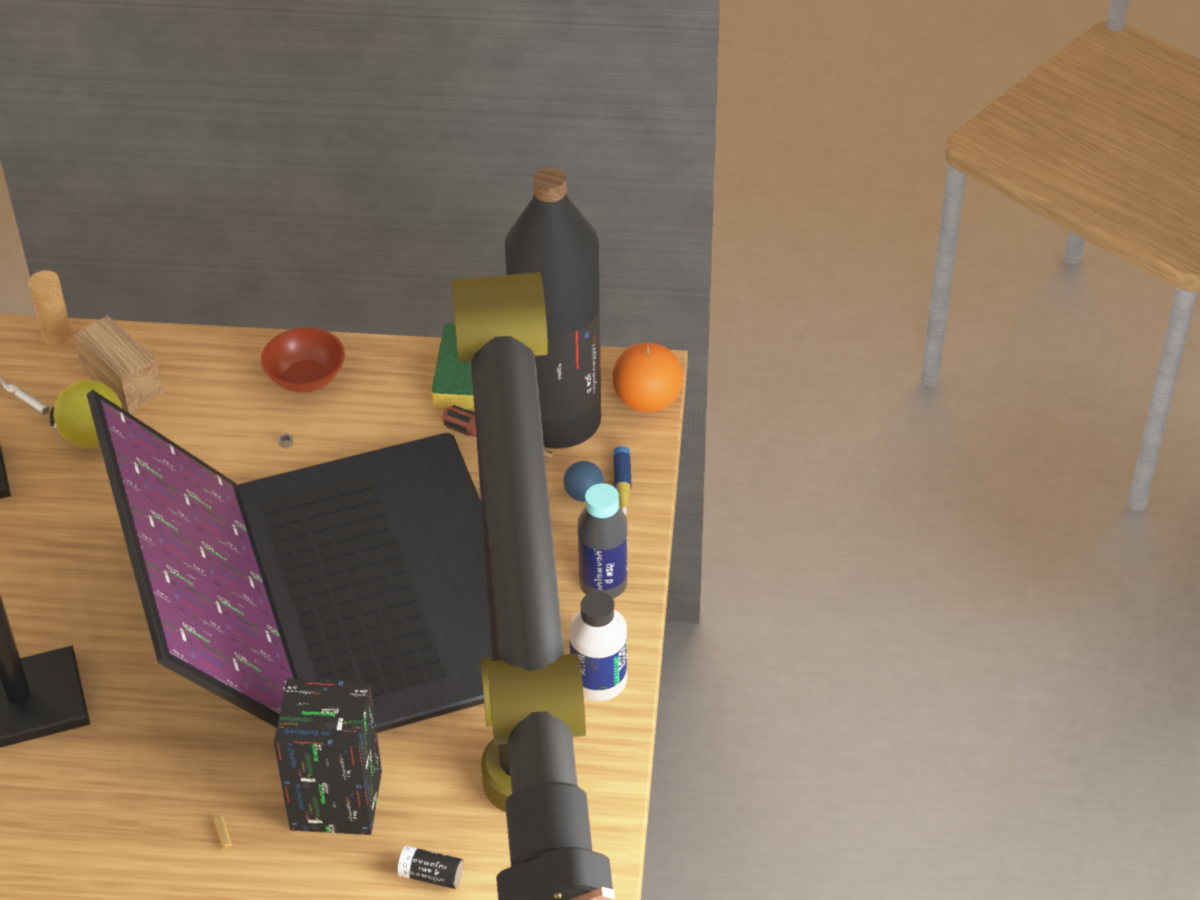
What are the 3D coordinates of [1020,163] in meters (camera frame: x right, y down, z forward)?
(0.583, -0.397, 3.230)

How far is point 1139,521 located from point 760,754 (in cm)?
70.3

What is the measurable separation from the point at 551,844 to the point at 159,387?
987mm

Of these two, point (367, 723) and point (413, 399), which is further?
point (413, 399)

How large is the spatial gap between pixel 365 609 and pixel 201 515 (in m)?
0.174

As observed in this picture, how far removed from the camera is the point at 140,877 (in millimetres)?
1972

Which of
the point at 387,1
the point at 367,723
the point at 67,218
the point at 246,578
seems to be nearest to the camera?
the point at 367,723

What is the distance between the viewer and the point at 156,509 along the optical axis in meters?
2.074

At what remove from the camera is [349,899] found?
1.955m

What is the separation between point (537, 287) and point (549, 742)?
0.315m

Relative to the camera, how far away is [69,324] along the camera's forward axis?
2.422m

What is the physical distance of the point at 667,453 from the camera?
7.565ft

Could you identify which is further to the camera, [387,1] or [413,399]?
[387,1]

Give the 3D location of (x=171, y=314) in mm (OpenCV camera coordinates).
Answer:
(-536, -169, 2913)

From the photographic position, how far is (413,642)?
2.129 metres

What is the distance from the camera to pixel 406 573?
2185mm

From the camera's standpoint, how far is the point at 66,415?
2.275m
